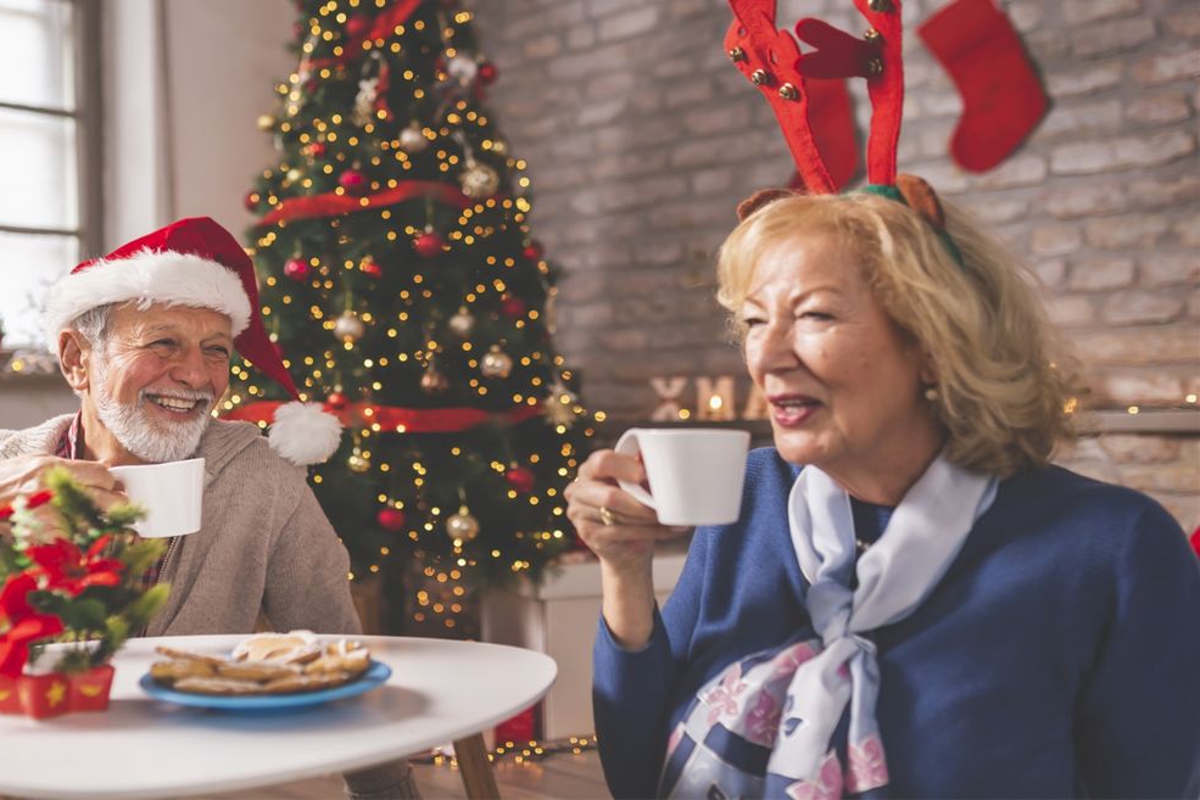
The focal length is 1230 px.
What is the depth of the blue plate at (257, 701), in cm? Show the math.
Edges: (140, 690), (391, 675)
Physical size ≈ 21.3 cm
Size in pixels = √((391 - 140)² + (690 - 675)²) = 251 px
Distance = focal length · physical size / size in pixels = 1230 · 21.3 / 251 = 104.4 cm
